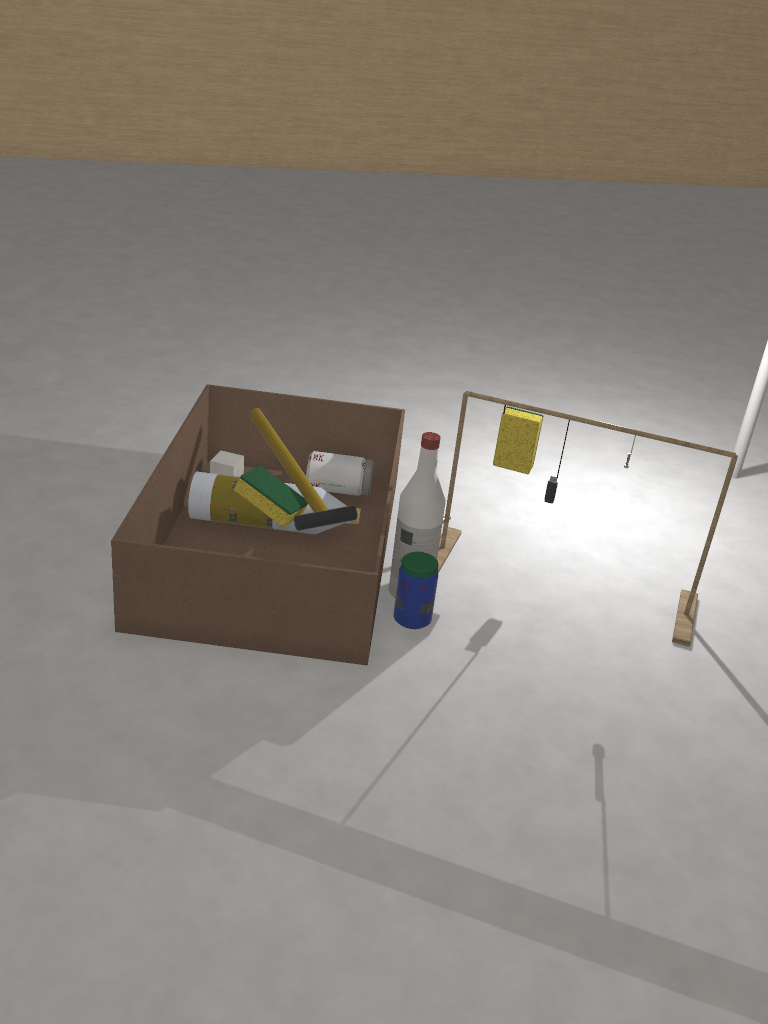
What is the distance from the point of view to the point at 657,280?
358.3 centimetres

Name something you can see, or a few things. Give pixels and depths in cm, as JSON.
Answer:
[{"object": "bottle", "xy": [419, 510], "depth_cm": 163.9}, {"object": "hammer", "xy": [301, 482], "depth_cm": 181.7}]

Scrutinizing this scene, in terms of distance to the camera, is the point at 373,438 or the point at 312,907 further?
the point at 373,438

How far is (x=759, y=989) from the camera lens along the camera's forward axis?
1.148 meters

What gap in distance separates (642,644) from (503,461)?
388mm

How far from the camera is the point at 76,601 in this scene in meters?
1.643

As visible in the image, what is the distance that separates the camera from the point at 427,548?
1679mm

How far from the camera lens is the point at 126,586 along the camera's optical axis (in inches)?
60.62

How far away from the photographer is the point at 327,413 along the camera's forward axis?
202.1 cm

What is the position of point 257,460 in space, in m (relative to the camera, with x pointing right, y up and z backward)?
(-0.261, 0.106, -2.088)

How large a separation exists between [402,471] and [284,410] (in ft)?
0.956

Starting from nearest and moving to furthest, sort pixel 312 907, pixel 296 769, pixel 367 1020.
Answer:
1. pixel 367 1020
2. pixel 312 907
3. pixel 296 769

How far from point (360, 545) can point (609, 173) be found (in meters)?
3.744

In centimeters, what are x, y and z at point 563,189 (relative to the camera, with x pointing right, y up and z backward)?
(84.2, 151.3, -474.0)

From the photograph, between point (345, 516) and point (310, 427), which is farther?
point (310, 427)

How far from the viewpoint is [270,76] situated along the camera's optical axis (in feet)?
14.193

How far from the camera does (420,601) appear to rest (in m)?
1.634

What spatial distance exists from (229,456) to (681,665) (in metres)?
0.944
